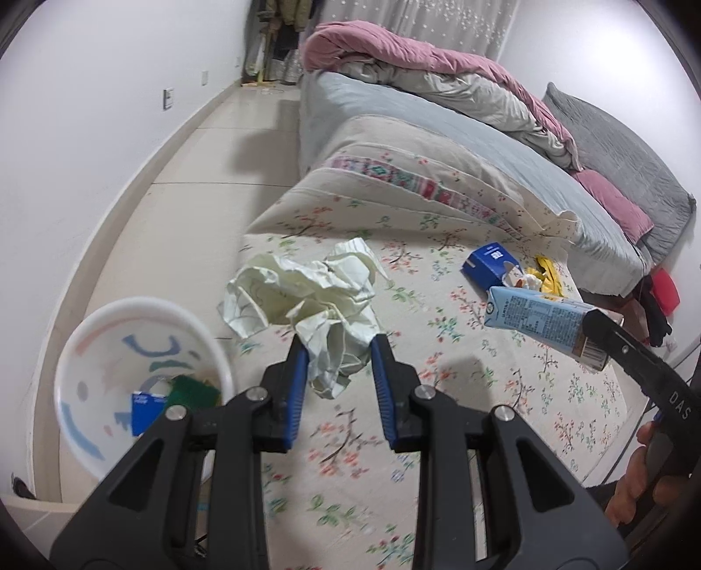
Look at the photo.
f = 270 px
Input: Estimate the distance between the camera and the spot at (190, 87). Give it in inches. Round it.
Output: About 36 in
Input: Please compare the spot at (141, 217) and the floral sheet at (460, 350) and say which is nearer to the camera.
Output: The floral sheet at (460, 350)
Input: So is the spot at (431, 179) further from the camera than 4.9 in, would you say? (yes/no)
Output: Yes
